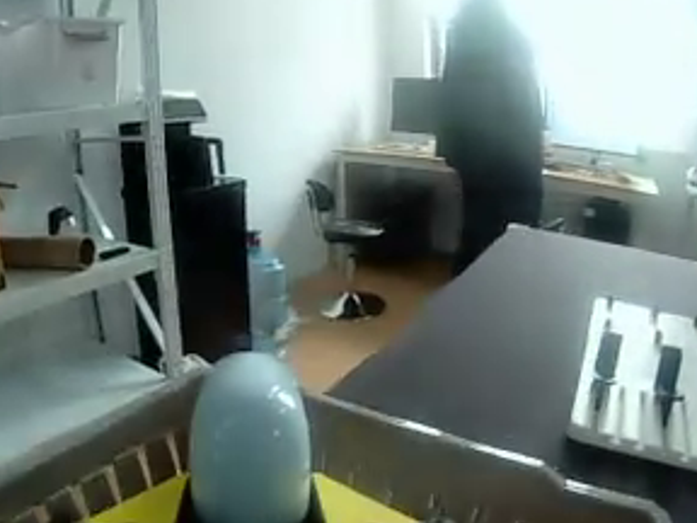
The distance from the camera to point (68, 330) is 1.64 m.
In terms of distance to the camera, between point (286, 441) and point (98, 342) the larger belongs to point (98, 342).
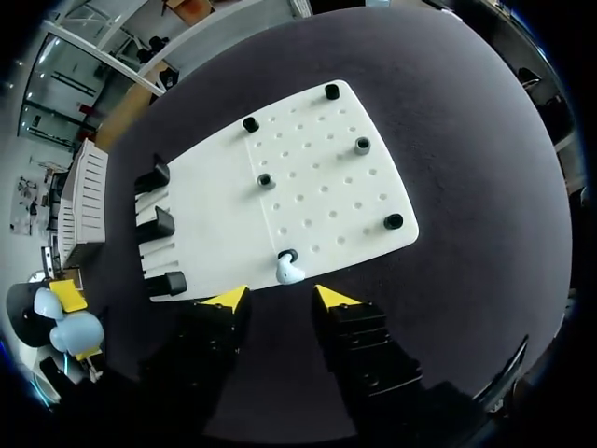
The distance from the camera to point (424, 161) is 0.13 m.
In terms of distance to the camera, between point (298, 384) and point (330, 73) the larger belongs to point (330, 73).
